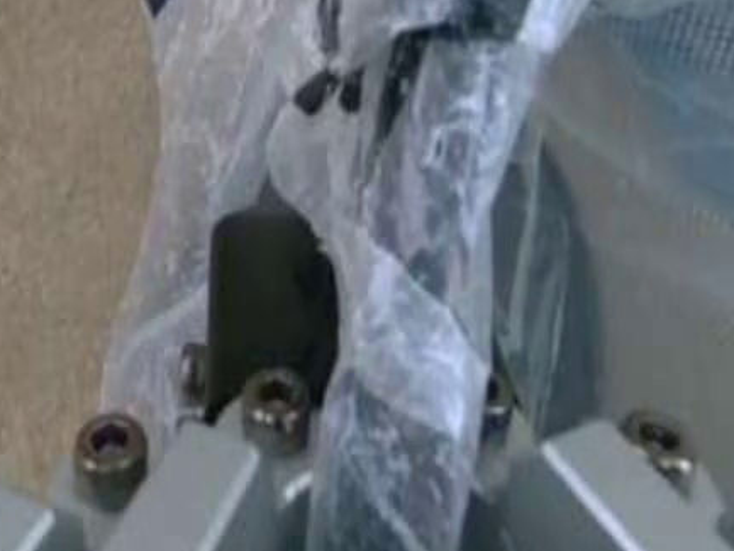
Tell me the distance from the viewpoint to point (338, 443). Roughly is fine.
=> 4 inches
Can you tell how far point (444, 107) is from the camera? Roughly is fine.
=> 4 inches
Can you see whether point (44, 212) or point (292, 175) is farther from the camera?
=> point (44, 212)
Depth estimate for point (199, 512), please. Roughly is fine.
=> 3 inches
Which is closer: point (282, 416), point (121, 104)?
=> point (282, 416)
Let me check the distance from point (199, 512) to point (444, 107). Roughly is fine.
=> 2 inches
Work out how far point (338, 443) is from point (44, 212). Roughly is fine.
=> 13 inches
